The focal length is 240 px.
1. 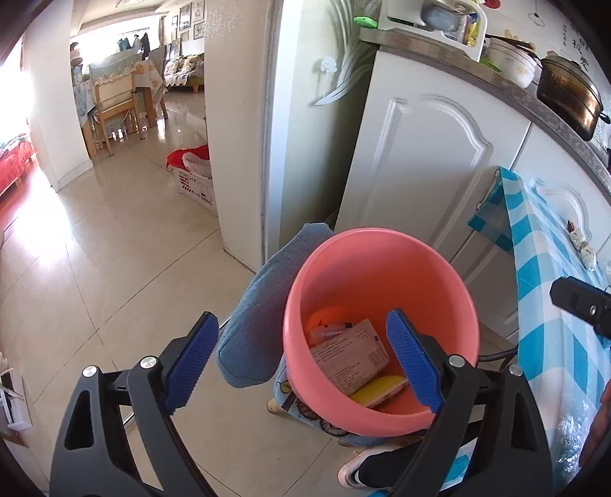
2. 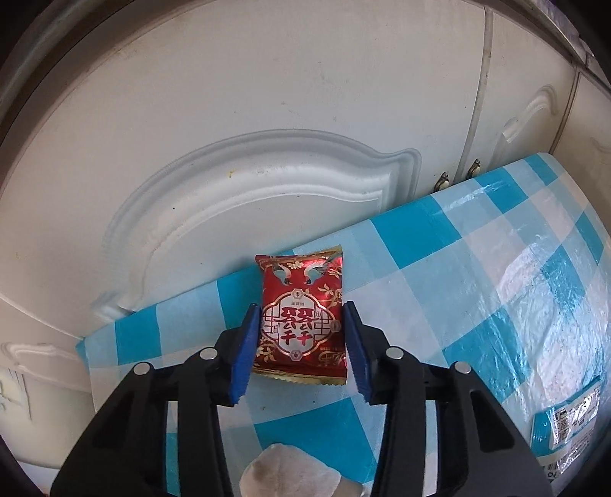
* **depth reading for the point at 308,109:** 84 mm.
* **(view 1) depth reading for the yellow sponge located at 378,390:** 261 mm.
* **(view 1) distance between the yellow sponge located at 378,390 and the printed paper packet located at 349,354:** 76 mm.
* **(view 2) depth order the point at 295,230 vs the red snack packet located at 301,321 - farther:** The point at 295,230.
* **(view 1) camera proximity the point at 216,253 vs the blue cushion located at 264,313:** The blue cushion located at 264,313.
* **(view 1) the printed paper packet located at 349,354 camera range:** 323 mm.
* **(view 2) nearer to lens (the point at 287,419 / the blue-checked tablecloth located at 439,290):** The point at 287,419.
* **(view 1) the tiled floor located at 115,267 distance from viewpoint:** 761 mm.
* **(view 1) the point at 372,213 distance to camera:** 699 mm.
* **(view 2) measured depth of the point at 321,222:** 148 mm.
